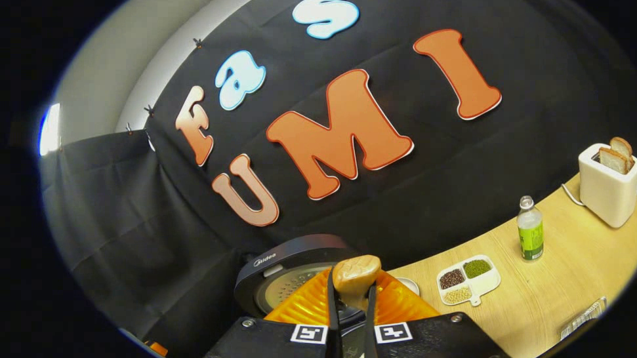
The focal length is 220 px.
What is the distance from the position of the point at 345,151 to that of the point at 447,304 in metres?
0.57

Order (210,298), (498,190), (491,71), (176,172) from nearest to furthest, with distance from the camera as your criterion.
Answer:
(491,71) < (498,190) < (210,298) < (176,172)

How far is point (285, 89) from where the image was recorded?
0.62 meters

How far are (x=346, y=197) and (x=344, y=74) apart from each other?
1.424 ft

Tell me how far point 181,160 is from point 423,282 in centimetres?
125.1

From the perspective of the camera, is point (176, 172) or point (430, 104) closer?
point (430, 104)

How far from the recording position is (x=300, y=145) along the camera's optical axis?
65.6 cm

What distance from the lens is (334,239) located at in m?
0.26

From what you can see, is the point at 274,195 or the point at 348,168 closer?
the point at 348,168

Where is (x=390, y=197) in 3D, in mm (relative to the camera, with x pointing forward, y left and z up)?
(620, -220, -67)

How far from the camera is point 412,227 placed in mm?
626

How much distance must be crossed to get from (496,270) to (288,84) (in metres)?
0.87

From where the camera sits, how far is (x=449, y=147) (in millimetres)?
509

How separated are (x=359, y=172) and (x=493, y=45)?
664 millimetres

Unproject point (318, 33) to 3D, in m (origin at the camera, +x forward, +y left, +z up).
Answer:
(0.519, 0.022, 0.524)

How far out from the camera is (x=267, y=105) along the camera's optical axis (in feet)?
2.16

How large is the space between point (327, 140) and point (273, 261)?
1.523 feet

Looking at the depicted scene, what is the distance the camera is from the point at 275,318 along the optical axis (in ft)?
0.26

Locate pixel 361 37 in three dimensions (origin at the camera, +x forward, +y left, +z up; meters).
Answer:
(0.484, -0.109, 0.485)

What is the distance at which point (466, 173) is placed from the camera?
51.1 centimetres

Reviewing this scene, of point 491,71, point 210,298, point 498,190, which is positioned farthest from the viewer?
point 210,298

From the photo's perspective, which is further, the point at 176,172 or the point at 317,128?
the point at 176,172

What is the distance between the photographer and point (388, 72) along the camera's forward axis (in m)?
0.50
